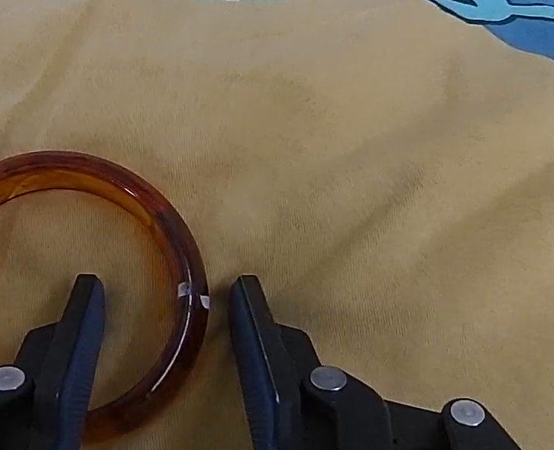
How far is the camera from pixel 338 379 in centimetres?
8.4

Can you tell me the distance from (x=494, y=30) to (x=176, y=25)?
0.13m

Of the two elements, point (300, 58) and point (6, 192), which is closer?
point (6, 192)

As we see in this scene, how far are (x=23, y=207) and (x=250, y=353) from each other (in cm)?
7.4

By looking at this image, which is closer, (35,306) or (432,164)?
(35,306)

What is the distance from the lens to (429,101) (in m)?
0.15

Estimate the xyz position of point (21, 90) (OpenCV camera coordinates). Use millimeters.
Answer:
(-82, -43, 132)

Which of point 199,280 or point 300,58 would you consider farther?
point 300,58

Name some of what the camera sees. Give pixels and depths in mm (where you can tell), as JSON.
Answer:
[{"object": "amber bangle", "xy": [57, 298]}, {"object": "yellow bed cover", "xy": [308, 123], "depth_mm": 137}]

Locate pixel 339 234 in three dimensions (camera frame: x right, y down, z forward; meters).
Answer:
(0.016, 0.003, 0.120)

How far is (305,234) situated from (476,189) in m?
0.05

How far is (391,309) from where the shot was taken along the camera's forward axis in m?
0.11

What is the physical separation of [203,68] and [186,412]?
104 millimetres

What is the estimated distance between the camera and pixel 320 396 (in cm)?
7.9

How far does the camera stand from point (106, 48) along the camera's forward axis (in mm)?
145

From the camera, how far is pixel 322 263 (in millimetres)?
116

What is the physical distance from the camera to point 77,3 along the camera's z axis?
159 mm

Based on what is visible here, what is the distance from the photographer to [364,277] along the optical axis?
115mm
